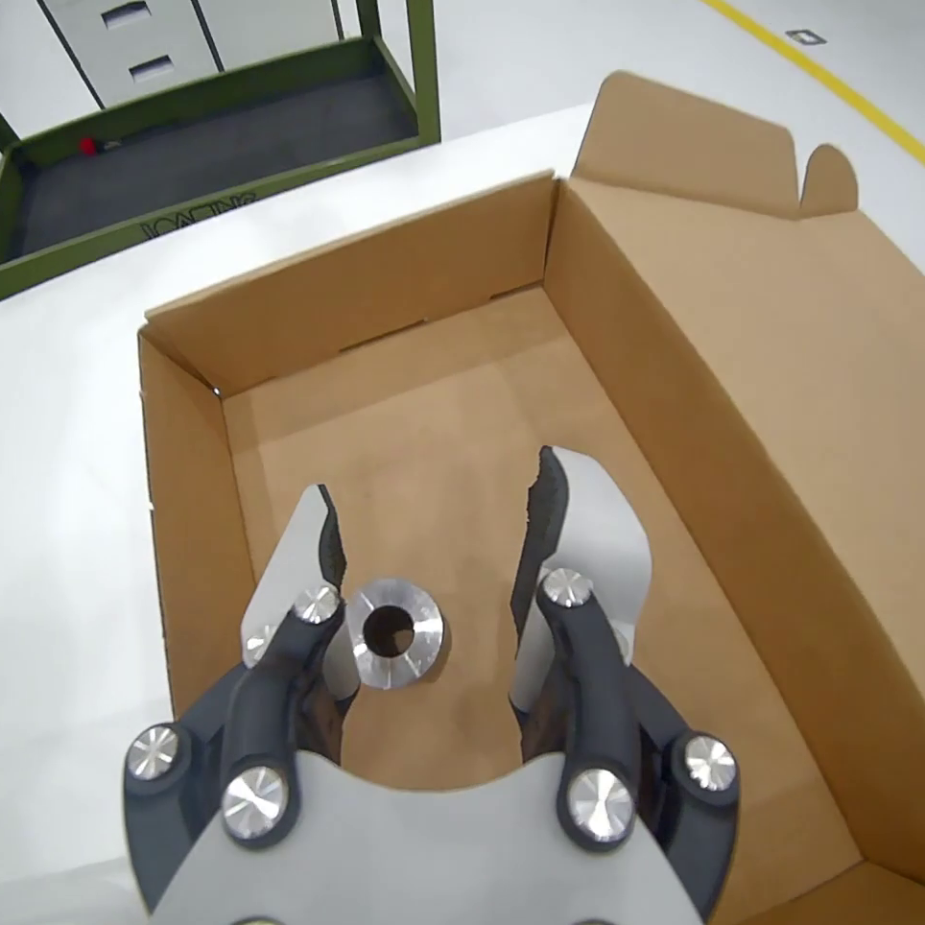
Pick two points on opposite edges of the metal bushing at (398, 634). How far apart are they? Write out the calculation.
Real span ≈ 3.7 cm
Opposite edges: (383, 577), (411, 683)
Apparent span = sqrt((411 - 383)^2 + (683 - 577)^2) = 110 px
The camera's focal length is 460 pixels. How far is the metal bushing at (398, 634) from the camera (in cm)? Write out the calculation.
Depth = focal length * real span / apparent span = 460 * 3.7 / 110 = 15.5 cm
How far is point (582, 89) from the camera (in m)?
1.321
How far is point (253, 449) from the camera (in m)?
0.252
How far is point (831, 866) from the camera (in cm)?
15.6
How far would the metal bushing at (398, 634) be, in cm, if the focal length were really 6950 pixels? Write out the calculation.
Depth = focal length * real span / apparent span = 6950 * 3.7 / 110 = 233.8 cm
